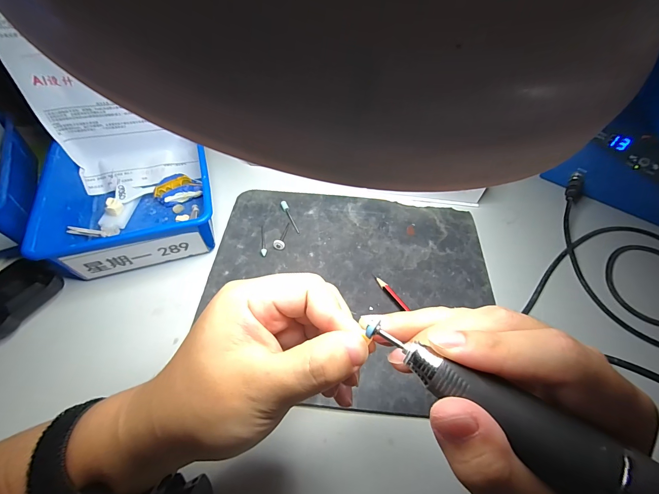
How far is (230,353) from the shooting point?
14.0cm

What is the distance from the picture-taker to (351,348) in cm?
13.9

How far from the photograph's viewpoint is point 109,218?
13.15 inches

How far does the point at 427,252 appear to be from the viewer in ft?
1.137

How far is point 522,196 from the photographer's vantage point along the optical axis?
41.6 cm

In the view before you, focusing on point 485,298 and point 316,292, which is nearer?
point 316,292

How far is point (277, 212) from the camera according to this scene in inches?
14.58

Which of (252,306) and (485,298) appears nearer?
(252,306)

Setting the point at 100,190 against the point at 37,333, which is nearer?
the point at 37,333

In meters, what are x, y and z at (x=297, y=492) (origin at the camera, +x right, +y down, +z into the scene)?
(-0.024, 0.182, 0.224)

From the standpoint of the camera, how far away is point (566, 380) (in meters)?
0.105

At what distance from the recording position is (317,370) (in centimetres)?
13.1

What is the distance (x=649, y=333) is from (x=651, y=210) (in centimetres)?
18.0

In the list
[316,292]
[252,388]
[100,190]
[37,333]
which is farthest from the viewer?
[100,190]

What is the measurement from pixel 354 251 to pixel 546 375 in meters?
0.244

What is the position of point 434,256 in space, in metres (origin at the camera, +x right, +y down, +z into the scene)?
(0.119, 0.011, 0.344)

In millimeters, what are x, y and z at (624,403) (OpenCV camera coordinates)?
(106, 56, 109)

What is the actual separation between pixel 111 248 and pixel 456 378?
0.301 metres

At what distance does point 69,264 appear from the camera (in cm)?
27.7

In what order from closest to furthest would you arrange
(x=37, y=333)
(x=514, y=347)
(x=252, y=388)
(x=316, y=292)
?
(x=514, y=347)
(x=252, y=388)
(x=316, y=292)
(x=37, y=333)

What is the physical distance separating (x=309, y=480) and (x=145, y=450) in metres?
0.140

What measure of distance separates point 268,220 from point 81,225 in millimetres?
197

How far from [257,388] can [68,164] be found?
0.367 meters
